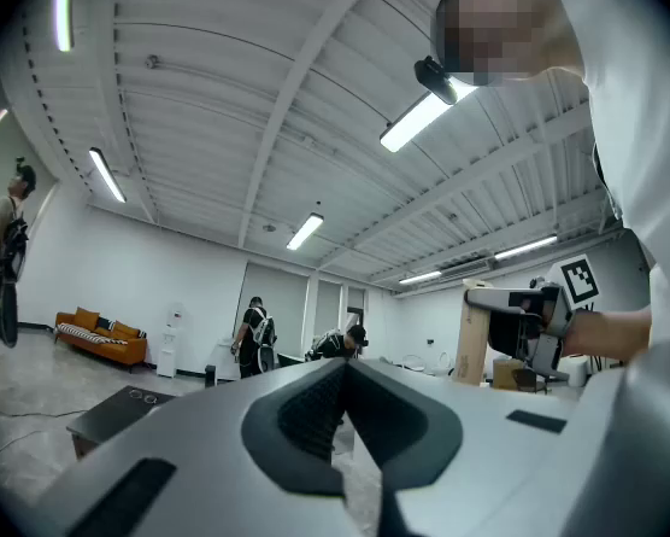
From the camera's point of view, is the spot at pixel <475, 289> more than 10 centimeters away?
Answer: Yep.
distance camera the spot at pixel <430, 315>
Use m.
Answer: 4.566 meters.
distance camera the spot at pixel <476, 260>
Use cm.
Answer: 348.7 centimeters.
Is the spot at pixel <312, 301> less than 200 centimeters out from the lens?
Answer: Nope.
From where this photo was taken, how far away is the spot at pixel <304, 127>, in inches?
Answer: 58.7 inches.
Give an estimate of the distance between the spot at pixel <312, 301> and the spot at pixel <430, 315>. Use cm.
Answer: 324.9 centimeters.
